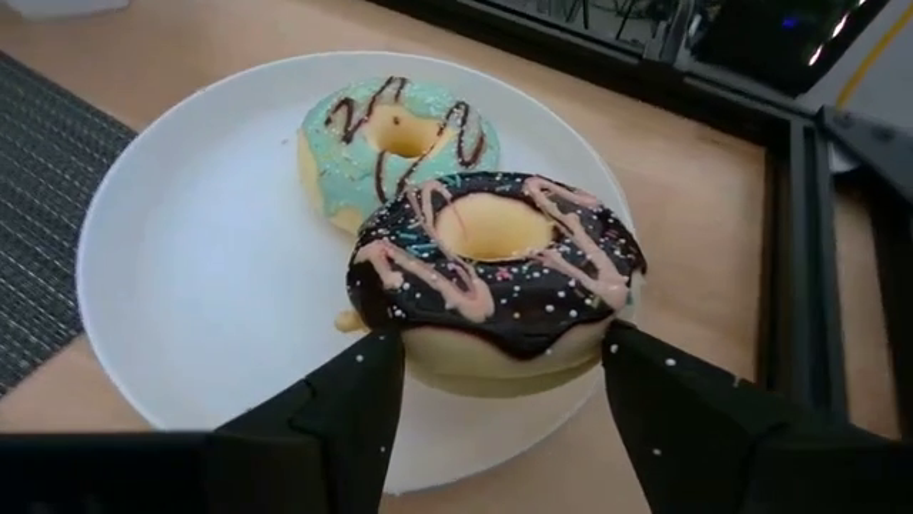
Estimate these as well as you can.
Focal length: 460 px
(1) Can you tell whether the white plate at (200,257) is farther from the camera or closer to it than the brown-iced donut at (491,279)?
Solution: Farther
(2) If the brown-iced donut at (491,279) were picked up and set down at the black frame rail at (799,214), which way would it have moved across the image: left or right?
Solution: Right
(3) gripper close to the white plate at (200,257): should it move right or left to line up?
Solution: Left
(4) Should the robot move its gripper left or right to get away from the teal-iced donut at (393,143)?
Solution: Right
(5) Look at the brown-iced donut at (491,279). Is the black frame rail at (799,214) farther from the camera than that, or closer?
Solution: Farther
